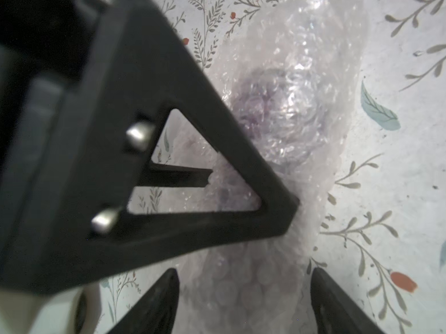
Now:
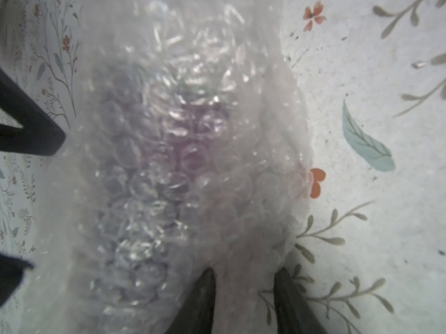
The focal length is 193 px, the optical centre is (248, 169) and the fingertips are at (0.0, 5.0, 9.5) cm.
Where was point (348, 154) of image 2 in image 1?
[365, 120]
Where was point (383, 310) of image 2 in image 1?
[389, 235]
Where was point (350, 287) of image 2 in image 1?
[364, 220]
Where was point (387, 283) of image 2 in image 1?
[393, 214]
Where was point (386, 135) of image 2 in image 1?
[393, 104]
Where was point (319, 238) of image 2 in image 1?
[339, 184]
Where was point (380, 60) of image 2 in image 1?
[390, 52]
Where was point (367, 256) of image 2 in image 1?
[378, 195]
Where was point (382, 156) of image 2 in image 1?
[390, 119]
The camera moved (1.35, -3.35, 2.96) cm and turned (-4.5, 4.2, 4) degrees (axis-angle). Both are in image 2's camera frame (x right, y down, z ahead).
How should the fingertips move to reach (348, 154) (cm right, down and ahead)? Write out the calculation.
Match in image 1: (365, 120)
Lens distortion: small
With the camera's turn undone = (365, 120) rotated by (4.5, -4.2, -4) degrees = (345, 98)
Disparity in y = 98 − 154 = -56 px
Pixels from centre = 98 − 169 = -71 px
Depth = (focal length × move down − pixels from centre × move ahead) / disparity = (193 × (-3.35) − (-71) × 2.96) / (-56) = (-646.55 − (-210.16)) / (-56) = -436.39 / (-56) = 7.8 cm
Right of the camera = (x − centre x) × depth / focal length = (348 − 248) × 7.8 / 193 = 4.0 cm
Down from the camera = (y − centre y) × depth / focal length = (154 − 169) × 7.8 / 193 = -0.6 cm
From the fingertips = (right, down, depth) − fingertips = (4.0, -0.6, 7.8) − (0.0, 5.0, 9.5) = (4.0, -5.6, -1.7) cm
Between the fingers? no
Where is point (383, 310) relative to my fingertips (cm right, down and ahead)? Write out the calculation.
Match in image 1: (389, 235)
Lens distortion: small
With the camera's turn undone = (389, 235) rotated by (4.5, -4.2, -4) degrees = (369, 207)
Disparity in y = 207 − 310 = -103 px
Pixels from centre = 207 − 169 = 38 px
Depth = (focal length × move down − pixels from centre × move ahead) / disparity = (193 × (-3.35) − 38 × 2.96) / (-103) = (-646.55 − 112.48) / (-103) = -759.03 / (-103) = 7.4 cm
Right of the camera ≈ 5.2 cm
Down from the camera ≈ 5.1 cm
From the fingertips = (right, down, depth) − fingertips = (5.2, 5.1, 7.4) − (0.0, 5.0, 9.5) = (5.2, 0.1, -2.1) cm
Between the fingers? no
